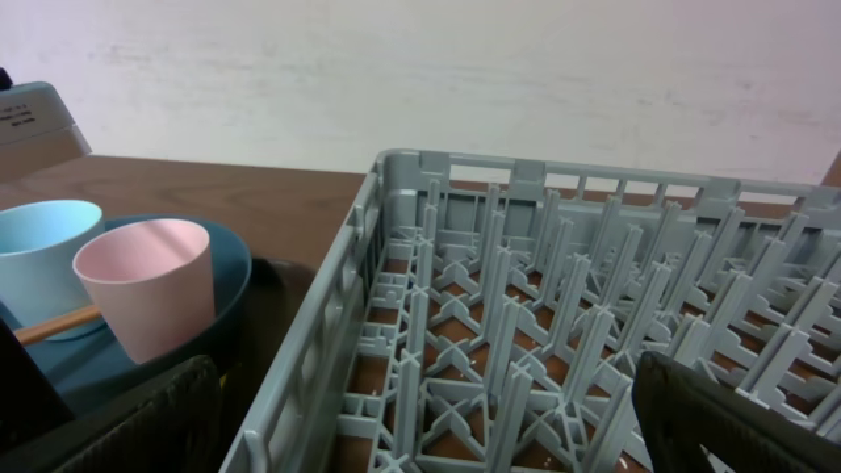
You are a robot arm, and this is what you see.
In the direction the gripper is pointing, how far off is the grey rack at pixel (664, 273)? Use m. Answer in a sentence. The remaining forward travel before the fingers are even with the grey rack at pixel (664, 273) is 0.173 m.
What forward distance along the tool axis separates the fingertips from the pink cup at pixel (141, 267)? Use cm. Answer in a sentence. The forward distance from the fingertips along the gripper's axis to the pink cup at pixel (141, 267) is 18.5 cm.
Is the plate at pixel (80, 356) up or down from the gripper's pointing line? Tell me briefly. It's down in the gripper's frame.
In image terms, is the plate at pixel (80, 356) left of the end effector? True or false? true
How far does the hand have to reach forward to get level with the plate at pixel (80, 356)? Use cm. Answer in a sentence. Projected onto the approach axis, the distance from the fingertips to the plate at pixel (80, 356) comes to 16.0 cm.
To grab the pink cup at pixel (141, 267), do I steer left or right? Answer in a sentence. To line up with the pink cup at pixel (141, 267), the gripper must shift left.
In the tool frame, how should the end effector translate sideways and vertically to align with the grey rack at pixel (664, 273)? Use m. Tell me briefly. It's 0.162 m right and 0.069 m down.
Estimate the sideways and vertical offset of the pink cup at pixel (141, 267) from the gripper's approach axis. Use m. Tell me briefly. Move the gripper 0.193 m left and 0.072 m down.
